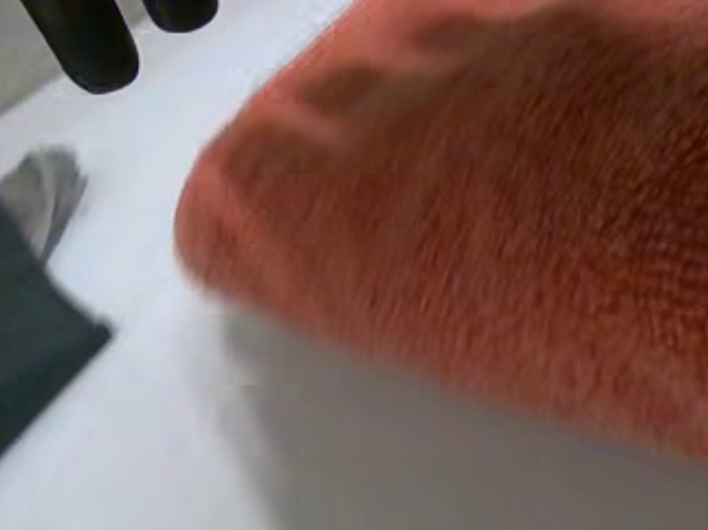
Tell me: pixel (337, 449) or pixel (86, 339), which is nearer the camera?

Pixel (337, 449).

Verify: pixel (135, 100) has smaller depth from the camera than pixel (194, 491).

No.

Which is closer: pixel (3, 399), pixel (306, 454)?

Pixel (306, 454).

